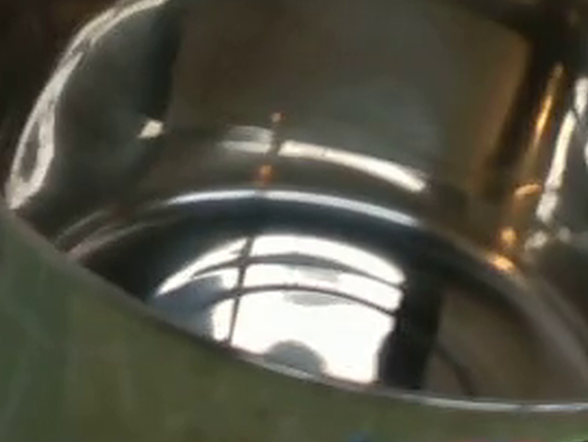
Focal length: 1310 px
**What's the z-distance of the point at (29, 434) from the camera?
(a) 30.7 centimetres
(b) 51.3 centimetres
(c) 18.3 centimetres**
a

**What's the z-distance of the pot at pixel (358, 255) from the camera?
(a) 46.3 centimetres
(b) 84.3 centimetres
(c) 25.4 centimetres**
a

**What's the z-distance of the point at (541, 146) from the camera?
(a) 28.3 centimetres
(b) 43.9 centimetres**
b

